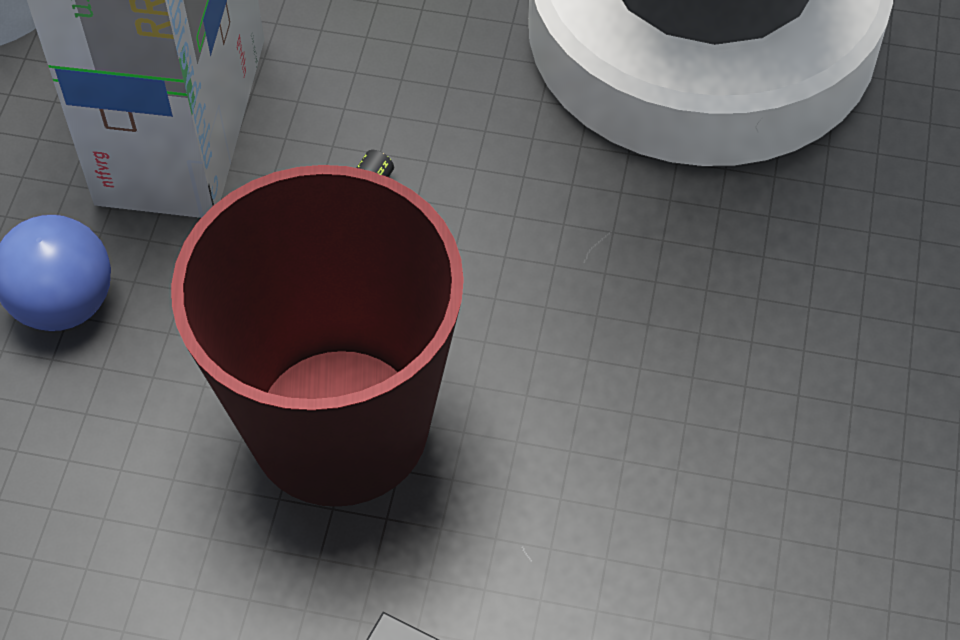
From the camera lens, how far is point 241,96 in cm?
57.6

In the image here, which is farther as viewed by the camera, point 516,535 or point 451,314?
point 516,535

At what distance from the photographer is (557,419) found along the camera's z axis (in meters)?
0.522

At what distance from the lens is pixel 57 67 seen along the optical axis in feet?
1.657

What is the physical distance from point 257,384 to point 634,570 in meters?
0.123

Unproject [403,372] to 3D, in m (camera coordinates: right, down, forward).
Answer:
(-0.019, 0.013, 0.440)

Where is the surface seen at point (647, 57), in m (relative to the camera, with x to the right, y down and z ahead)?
(0.053, -0.083, 0.551)

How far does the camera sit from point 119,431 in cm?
52.1

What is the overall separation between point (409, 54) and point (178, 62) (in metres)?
0.121

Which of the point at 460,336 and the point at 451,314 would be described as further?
the point at 460,336

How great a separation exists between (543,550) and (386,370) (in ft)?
0.243

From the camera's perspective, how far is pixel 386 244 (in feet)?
1.601

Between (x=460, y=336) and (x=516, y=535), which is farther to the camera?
(x=460, y=336)

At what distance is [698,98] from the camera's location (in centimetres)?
54.4

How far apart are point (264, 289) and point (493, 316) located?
7.9cm

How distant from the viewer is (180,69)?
0.498 metres

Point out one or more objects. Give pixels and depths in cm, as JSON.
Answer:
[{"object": "cup", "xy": [323, 324], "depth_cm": 52.0}]

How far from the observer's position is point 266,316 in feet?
1.658
